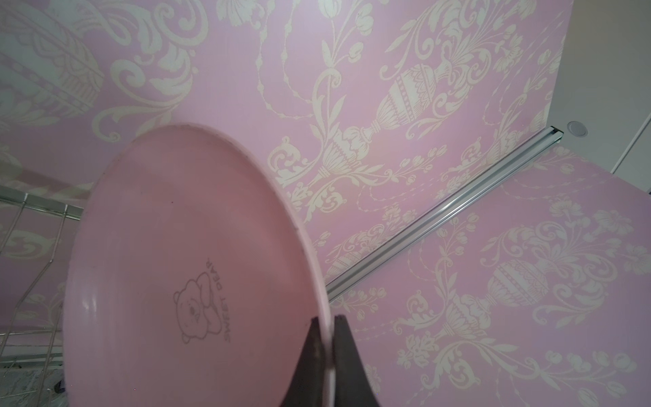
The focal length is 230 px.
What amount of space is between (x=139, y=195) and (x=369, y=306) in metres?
0.553

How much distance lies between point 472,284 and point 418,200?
0.661ft

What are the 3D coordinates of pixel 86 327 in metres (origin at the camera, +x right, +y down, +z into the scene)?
(-0.164, 0.082, 0.156)

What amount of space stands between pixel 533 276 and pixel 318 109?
510mm

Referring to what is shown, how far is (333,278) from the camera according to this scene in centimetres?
61.8

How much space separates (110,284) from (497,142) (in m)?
0.637

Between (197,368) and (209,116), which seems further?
(209,116)

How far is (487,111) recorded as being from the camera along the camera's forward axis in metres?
0.417

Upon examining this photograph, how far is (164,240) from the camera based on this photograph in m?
0.148

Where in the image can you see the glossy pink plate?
(176, 264)

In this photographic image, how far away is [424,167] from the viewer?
454mm

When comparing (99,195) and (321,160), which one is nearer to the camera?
(99,195)

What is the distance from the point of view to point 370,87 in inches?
11.98

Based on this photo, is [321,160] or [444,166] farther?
[444,166]

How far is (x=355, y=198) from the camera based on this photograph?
1.442 ft

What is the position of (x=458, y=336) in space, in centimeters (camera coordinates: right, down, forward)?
(26.9, 26.5, 46.7)

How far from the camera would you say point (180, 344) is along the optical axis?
0.464ft

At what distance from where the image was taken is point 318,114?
0.986 ft
